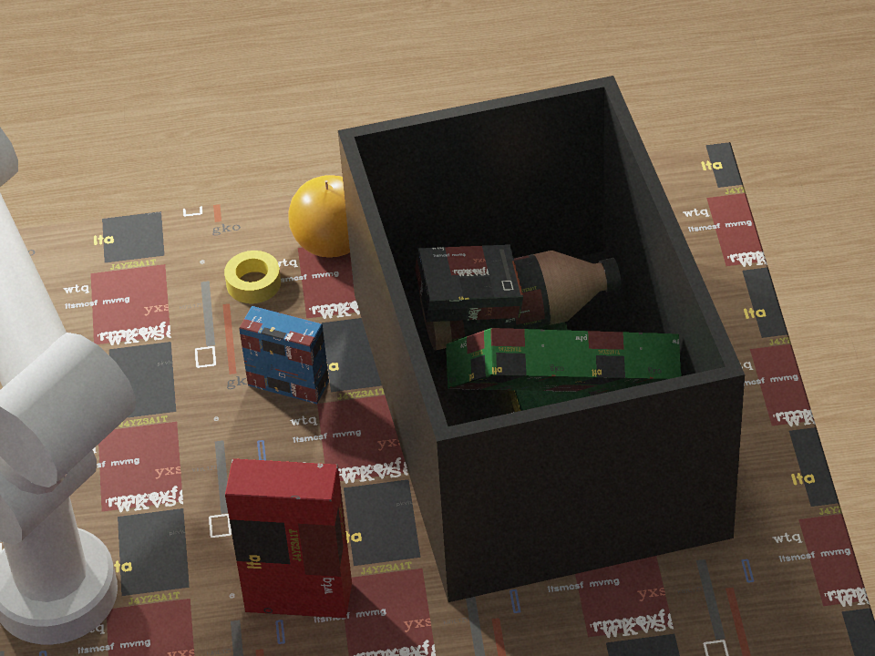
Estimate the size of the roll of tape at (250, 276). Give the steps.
True size ~ 5.1 cm
Opposite edges: (226, 280), (278, 273)
Apparent size = sqrt((278 - 226)**2 + (280 - 273)**2) = 52 px
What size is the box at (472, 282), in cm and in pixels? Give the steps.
True size ~ 9.0 cm
Opposite edges: (418, 285), (518, 280)
Apparent size = sqrt((518 - 418)**2 + (285 - 280)**2) = 100 px
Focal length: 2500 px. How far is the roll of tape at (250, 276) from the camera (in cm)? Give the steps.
Distance from the camera = focal length * true size / apparent size = 2500 * 5.1 / 52 = 245.2 cm
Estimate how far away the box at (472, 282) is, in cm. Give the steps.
Distance from the camera = focal length * true size / apparent size = 2500 * 9.0 / 100 = 225.0 cm
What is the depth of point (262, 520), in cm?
207.4
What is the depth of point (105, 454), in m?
2.30
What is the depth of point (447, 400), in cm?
232.5
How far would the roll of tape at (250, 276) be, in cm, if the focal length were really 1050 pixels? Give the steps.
Distance from the camera = focal length * true size / apparent size = 1050 * 5.1 / 52 = 103.0 cm
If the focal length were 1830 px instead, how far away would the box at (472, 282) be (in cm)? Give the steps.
Distance from the camera = focal length * true size / apparent size = 1830 * 9.0 / 100 = 164.7 cm
